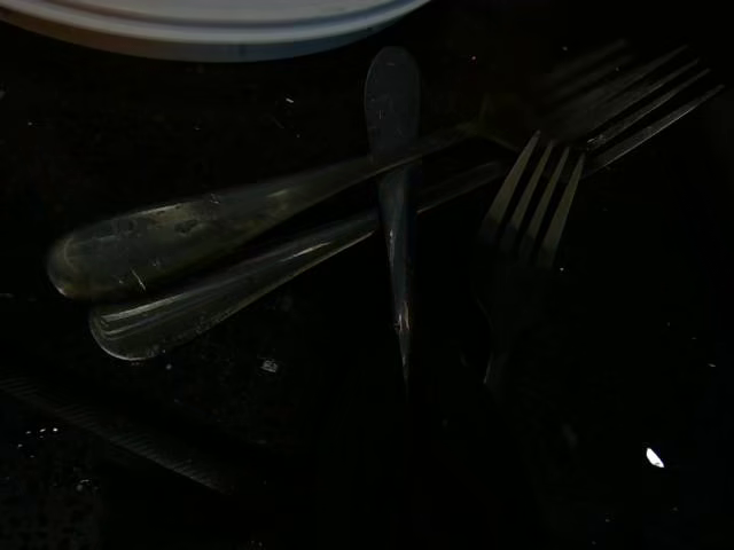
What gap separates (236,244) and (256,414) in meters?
0.041

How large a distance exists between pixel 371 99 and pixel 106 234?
75mm

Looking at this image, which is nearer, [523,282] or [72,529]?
[72,529]

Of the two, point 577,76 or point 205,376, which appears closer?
point 205,376

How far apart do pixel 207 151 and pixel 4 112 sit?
48 millimetres

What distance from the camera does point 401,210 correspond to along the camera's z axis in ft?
0.372

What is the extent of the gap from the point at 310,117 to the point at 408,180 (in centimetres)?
4.0

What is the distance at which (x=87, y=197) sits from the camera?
112 mm

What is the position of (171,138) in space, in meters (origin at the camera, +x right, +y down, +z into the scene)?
(-0.053, -0.036, 0.123)

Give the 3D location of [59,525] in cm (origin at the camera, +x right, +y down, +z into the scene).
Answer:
(-6.4, 5.1, 9.4)

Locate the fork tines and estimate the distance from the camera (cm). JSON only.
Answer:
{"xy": [538, 195], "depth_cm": 14.8}

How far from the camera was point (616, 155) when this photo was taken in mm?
162

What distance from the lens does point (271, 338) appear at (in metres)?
0.115

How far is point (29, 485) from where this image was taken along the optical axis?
0.095 meters

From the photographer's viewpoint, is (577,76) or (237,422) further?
(577,76)

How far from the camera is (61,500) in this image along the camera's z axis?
0.313 ft

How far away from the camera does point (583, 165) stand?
0.157 m

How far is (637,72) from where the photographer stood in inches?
6.61
